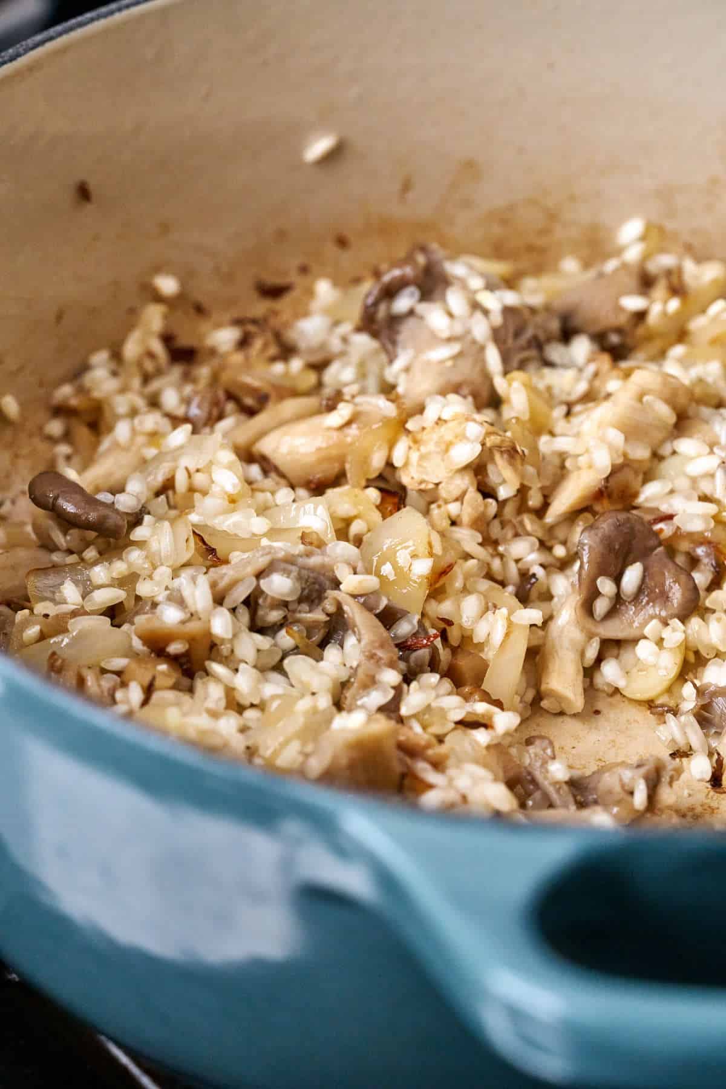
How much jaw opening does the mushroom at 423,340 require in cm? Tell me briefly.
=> Somewhere near 3.3 centimeters.
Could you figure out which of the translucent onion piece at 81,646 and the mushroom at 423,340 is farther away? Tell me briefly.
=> The mushroom is the farther one.
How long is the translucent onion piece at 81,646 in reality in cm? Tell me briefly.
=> close to 2.0 centimeters
